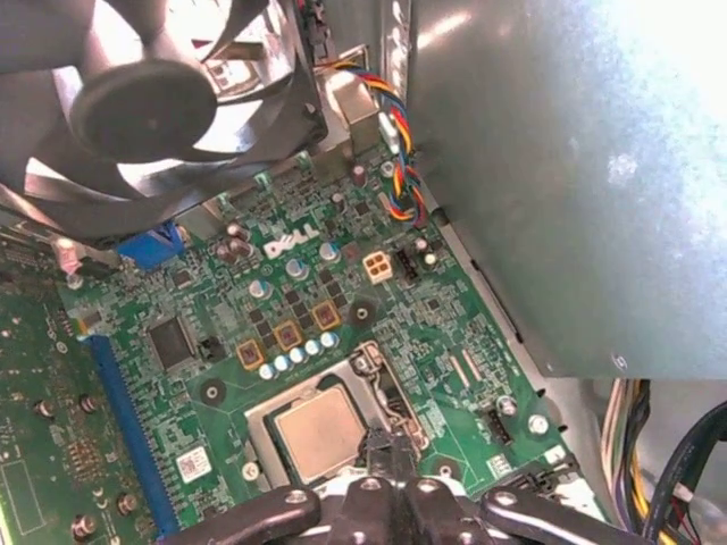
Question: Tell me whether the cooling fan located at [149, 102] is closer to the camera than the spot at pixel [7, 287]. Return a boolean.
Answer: true

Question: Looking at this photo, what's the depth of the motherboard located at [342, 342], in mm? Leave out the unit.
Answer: 203

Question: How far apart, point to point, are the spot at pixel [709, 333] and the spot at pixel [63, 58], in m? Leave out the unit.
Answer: 0.15

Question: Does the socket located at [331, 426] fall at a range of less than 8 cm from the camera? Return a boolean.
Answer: false

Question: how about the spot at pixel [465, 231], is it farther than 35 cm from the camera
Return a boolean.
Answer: false

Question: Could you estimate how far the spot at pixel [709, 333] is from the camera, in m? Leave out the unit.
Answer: 0.09

